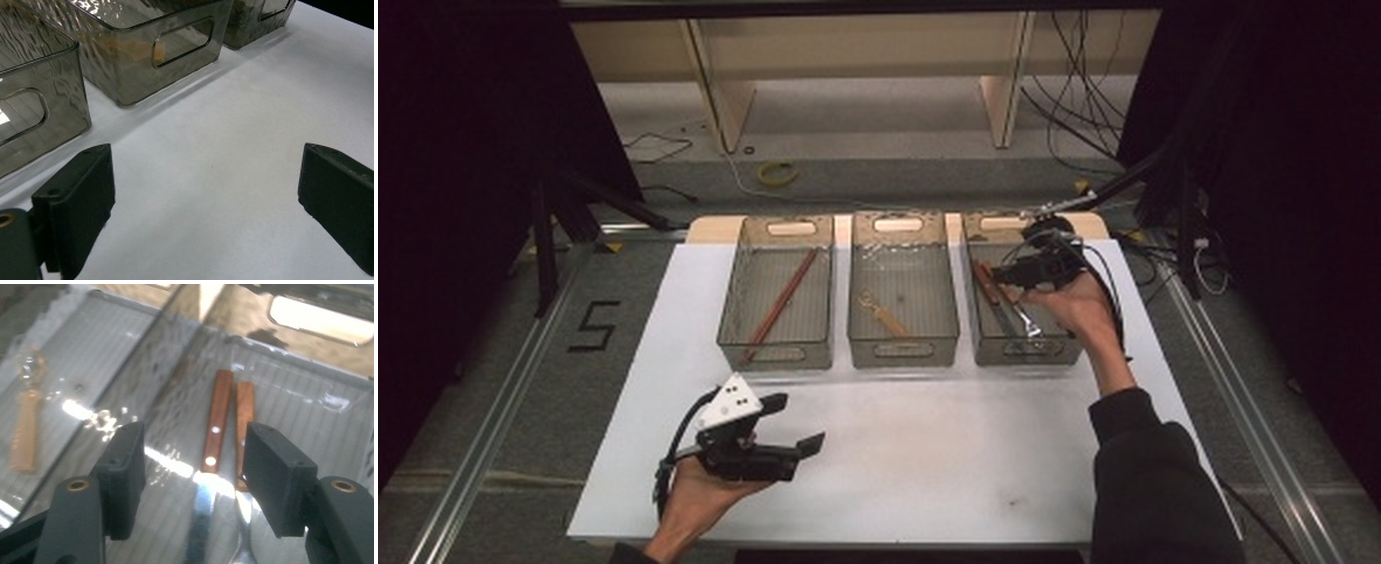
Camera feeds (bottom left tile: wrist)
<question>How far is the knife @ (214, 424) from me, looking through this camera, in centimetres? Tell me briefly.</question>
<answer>Measured from the camera, the knife @ (214, 424) is 21.6 centimetres away.</answer>
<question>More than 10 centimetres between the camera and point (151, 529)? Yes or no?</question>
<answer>yes</answer>
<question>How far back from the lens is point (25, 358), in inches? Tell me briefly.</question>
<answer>Looking through the camera, point (25, 358) is about 10.2 inches away.</answer>
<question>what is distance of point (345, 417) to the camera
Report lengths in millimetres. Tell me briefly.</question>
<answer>Seen from the camera, point (345, 417) lies at a depth of 229 millimetres.</answer>
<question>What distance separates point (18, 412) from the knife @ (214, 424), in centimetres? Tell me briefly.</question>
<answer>Going straight from point (18, 412) to the knife @ (214, 424) covers 19.2 centimetres.</answer>
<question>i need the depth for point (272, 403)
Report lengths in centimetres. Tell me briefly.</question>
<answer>Point (272, 403) lies at roughly 23.7 centimetres from the camera.</answer>
